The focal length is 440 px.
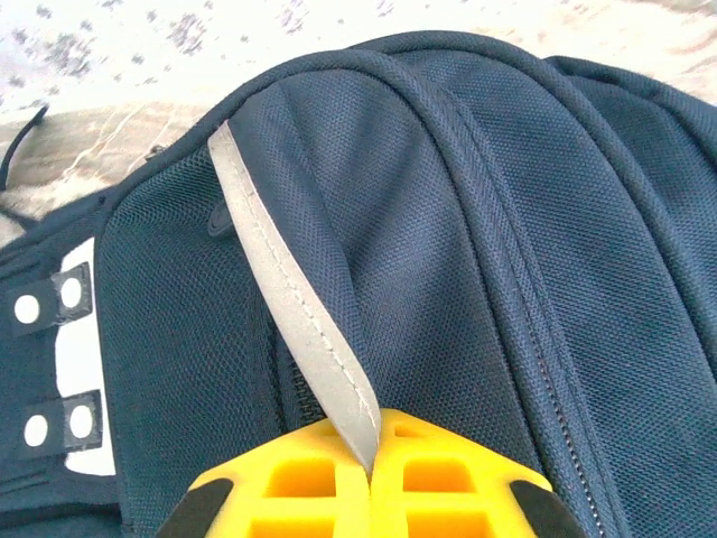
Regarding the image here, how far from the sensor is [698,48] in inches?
23.52

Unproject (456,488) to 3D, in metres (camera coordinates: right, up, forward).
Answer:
(0.016, -0.036, 0.071)

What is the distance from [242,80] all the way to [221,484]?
1.644ft

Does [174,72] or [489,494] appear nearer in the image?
[489,494]

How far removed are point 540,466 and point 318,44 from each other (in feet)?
1.776

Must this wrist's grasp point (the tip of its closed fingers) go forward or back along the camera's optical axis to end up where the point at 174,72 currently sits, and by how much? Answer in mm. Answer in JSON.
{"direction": "forward", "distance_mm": 390}

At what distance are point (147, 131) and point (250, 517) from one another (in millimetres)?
471

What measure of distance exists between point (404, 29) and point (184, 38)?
10.46 inches

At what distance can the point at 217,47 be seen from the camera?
0.505m

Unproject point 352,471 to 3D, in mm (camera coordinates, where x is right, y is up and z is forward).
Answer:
(-1, -30, 66)

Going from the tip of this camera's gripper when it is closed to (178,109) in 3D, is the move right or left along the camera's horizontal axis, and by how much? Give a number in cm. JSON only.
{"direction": "left", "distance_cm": 19.0}

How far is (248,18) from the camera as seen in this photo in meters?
0.501

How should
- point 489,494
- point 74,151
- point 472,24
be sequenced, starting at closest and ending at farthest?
point 489,494, point 74,151, point 472,24

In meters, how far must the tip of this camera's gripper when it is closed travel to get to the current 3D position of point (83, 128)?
0.479

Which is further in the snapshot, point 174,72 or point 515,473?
point 174,72

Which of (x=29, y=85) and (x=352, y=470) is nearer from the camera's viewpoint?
(x=352, y=470)

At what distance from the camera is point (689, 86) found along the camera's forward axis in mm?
566

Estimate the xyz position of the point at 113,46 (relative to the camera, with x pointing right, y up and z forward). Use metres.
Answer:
(-0.262, 0.240, 0.470)

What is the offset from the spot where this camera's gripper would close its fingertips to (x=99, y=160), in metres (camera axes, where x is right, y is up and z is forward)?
(-0.254, 0.141, 0.334)

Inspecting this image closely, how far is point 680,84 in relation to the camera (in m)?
0.566

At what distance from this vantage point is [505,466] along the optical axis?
67mm

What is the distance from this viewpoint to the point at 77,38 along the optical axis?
0.448m

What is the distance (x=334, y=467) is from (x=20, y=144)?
50.5 cm

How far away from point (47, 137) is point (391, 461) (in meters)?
0.505

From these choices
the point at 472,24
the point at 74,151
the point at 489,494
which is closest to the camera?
the point at 489,494

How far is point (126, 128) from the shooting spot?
44.7 centimetres

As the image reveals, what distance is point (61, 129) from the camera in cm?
43.7
